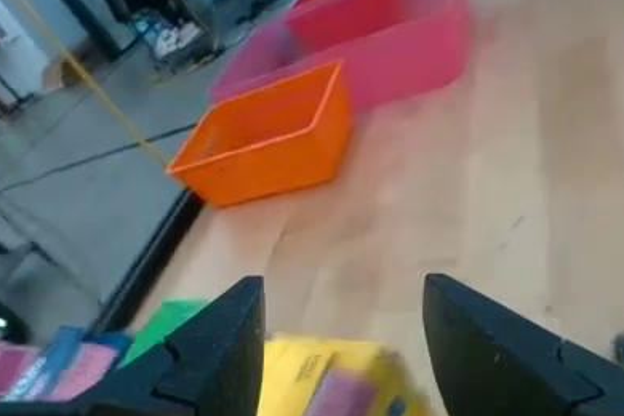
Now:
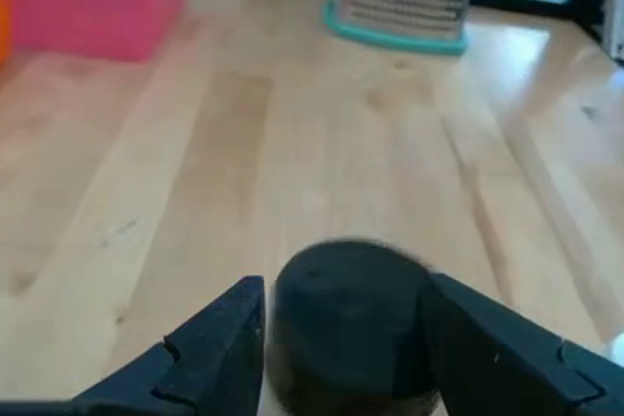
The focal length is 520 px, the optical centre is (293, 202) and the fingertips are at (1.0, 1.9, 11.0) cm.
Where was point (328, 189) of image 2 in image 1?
out of view
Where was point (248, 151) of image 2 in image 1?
[610, 115]
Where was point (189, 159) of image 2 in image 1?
[548, 145]
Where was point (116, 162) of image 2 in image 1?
[478, 172]
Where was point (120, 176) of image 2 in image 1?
[489, 183]
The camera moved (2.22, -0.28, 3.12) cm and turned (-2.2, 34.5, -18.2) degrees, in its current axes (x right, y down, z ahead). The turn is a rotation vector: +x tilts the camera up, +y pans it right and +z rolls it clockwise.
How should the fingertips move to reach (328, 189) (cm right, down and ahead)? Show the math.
In image 1: out of view, so can't triangulate
Depth ≈ 32.3 cm
Right of the camera = (x − centre x) × depth / focal length = (328 − 293) × 32.3 / 520 = 2.2 cm
Down from the camera = (y − centre y) × depth / focal length = (189 − 202) × 32.3 / 520 = -0.8 cm
From the fingertips = (right, down, depth) − fingertips = (2.2, -0.8, 32.3) − (1.0, 1.9, 11.0) = (1.2, -2.7, 21.3) cm
Between the fingers? no
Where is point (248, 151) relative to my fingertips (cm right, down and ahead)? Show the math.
In image 1: (610, 115)
Lens distortion: small, but the point shifts too little to triangulate reliably
Depth ≈ 34.4 cm
Right of the camera = (x − centre x) × depth / focal length = (248 − 293) × 34.4 / 520 = -3.0 cm
Down from the camera = (y − centre y) × depth / focal length = (151 − 202) × 34.4 / 520 = -3.4 cm
From the fingertips = (right, down, depth) − fingertips = (-3.0, -3.4, 34.4) − (1.0, 1.9, 11.0) = (-4.0, -5.3, 23.4) cm
Between the fingers? no
